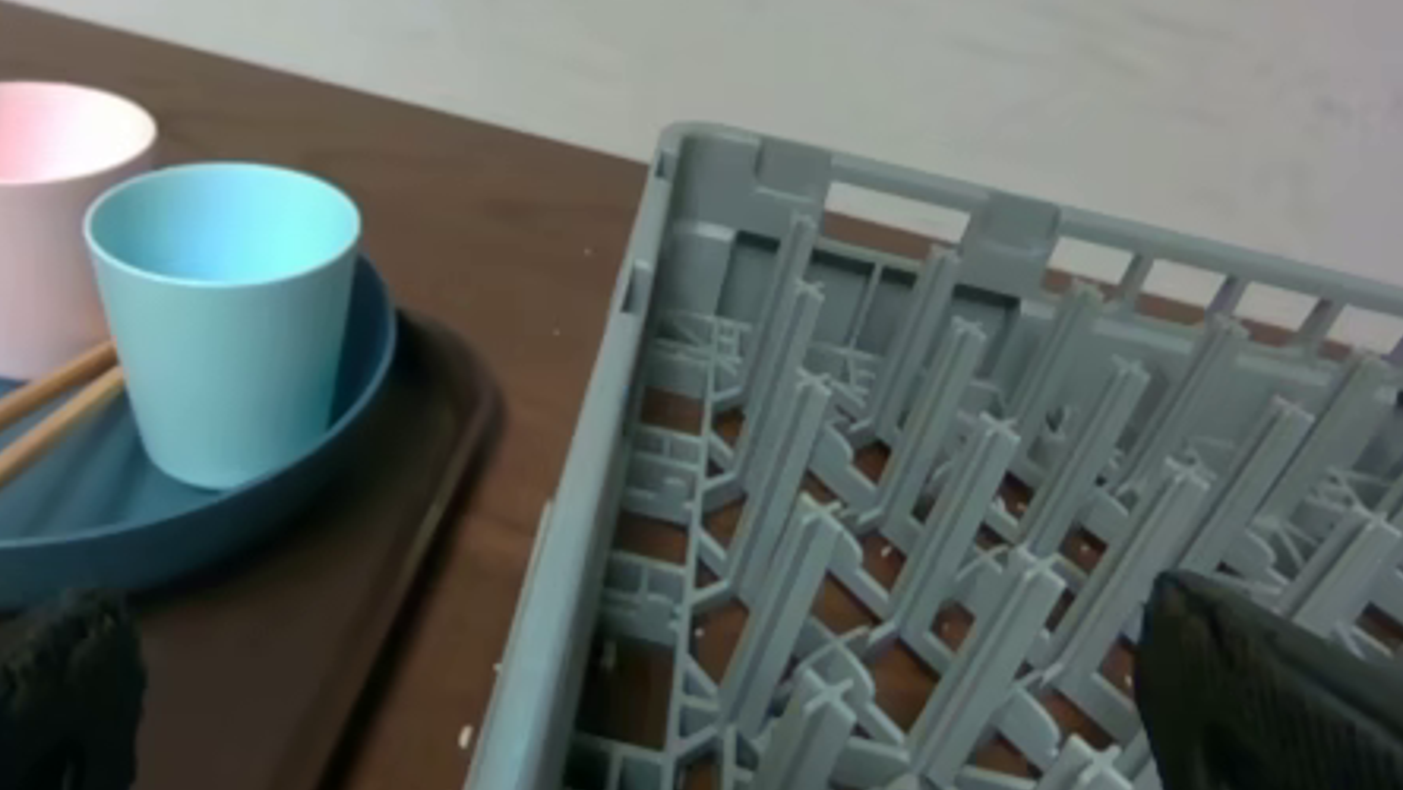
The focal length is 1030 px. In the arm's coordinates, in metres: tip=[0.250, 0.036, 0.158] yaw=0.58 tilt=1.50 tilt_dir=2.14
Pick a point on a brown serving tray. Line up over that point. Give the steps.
Brown serving tray: pixel (267, 633)
Spot straight below the gripper: below the image
Error right in the image ~ -0.072 m
Error up in the image ~ 0.136 m
Image right, in the arm's axes = (cos(yaw), sin(yaw)) = (cos(0.58), sin(0.58)) = (0.836, 0.548)
Image up, in the arm's axes = (-sin(yaw), cos(yaw)) = (-0.548, 0.836)
Move = error right * image right + error up * image up = -0.072 * (0.836, 0.548) + 0.136 * (-0.548, 0.836) = (-0.135, 0.074) m
Target = tip + move = (0.250, 0.036) + (-0.135, 0.074) = (0.115, 0.110) m
Distance to move = sqrt((-0.135)**2 + 0.074**2) = 0.154 m
Lined up to begin with (within 0.02 m)? 0.154 >= 0.02, so no
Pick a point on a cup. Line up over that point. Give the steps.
Cup: pixel (219, 235)
Spot straight below the gripper: below the image
Error right in the image ~ -0.114 m
Error up in the image ~ 0.223 m
Image right, in the arm's axes = (cos(yaw), sin(yaw)) = (cos(0.58), sin(0.58)) = (0.836, 0.548)
Image up, in the arm's axes = (-sin(yaw), cos(yaw)) = (-0.548, 0.836)
Move = error right * image right + error up * image up = -0.114 * (0.836, 0.548) + 0.223 * (-0.548, 0.836) = (-0.218, 0.124) m
Target = tip + move = (0.250, 0.036) + (-0.218, 0.124) = (0.032, 0.160) m
Distance to move = sqrt((-0.218)**2 + 0.124**2) = 0.251 m
Lined up to begin with (within 0.02 m)? 0.251 >= 0.02, so no
